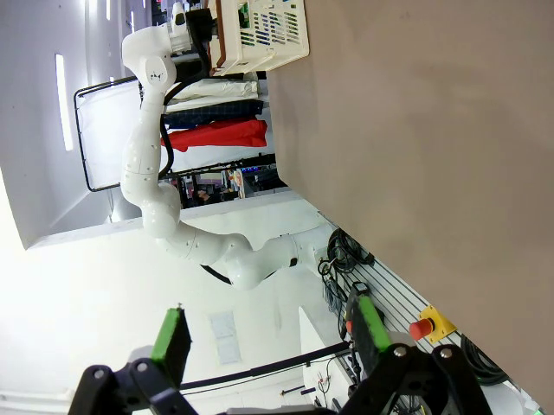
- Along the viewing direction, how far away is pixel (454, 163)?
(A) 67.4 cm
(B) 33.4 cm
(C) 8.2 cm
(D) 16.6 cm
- (B) 33.4 cm
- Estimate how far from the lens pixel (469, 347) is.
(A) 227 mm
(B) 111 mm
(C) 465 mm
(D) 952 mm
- (C) 465 mm
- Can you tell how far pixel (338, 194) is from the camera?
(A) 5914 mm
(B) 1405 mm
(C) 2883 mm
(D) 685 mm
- (D) 685 mm
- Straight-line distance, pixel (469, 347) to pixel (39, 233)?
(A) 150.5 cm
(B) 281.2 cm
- (B) 281.2 cm
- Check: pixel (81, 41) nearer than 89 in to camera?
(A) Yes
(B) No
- (B) No
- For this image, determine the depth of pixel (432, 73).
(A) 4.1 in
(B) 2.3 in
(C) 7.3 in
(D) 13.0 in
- (D) 13.0 in
